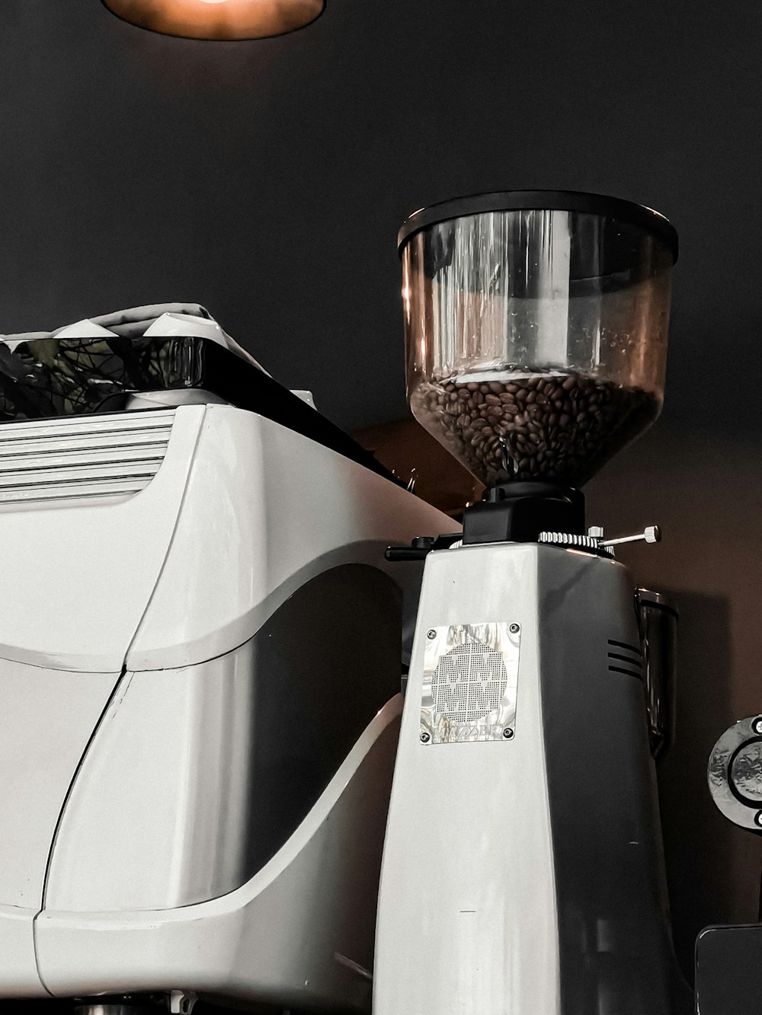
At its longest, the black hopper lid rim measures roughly 0.18 m.
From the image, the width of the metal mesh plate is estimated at 0.06 m.
